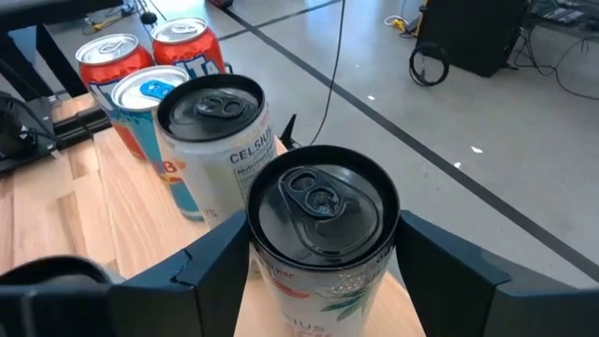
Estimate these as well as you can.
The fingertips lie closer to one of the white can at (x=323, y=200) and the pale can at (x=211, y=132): the white can.
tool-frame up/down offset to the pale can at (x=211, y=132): 0.022 m up.
